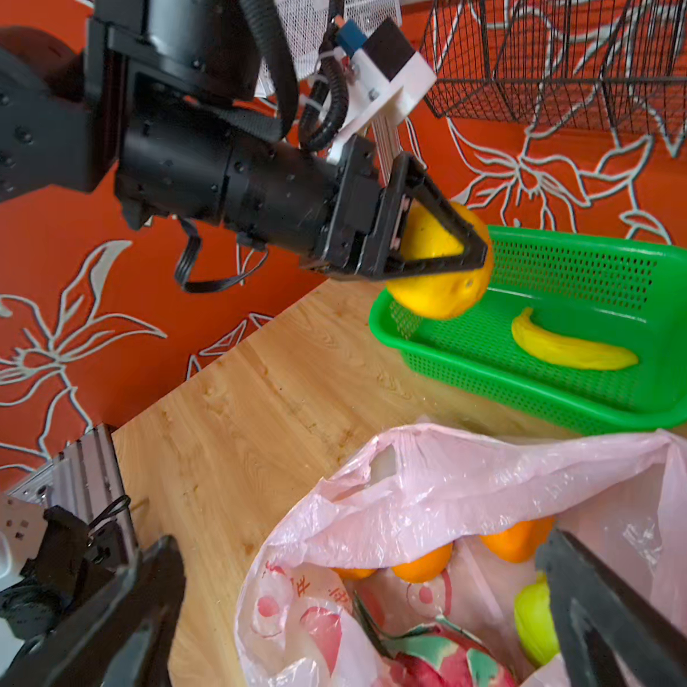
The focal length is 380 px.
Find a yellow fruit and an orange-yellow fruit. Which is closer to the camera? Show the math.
Yellow fruit: pixel (555, 349), depth ≈ 49.2 cm
Orange-yellow fruit: pixel (418, 576), depth ≈ 36.2 cm
Compare the depths: 36.2 < 49.2
Answer: orange-yellow fruit
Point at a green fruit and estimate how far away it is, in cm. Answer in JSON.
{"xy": [536, 631], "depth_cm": 29.4}
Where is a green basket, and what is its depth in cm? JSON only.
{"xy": [631, 294], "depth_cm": 51.4}
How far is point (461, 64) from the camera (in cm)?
59.2
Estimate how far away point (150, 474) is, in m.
0.569
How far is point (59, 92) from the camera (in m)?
0.167
